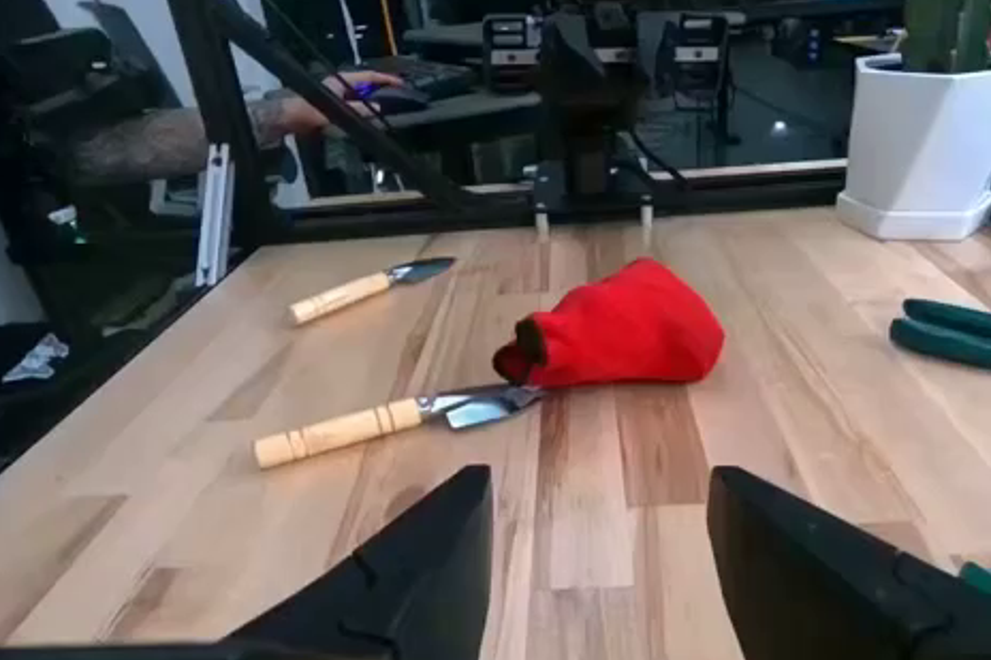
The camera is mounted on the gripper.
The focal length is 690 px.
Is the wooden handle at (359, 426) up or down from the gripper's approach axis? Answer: Down.
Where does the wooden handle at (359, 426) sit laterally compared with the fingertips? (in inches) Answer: Left by 4.7 in.
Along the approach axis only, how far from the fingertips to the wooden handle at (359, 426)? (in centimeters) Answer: 26.3 cm.
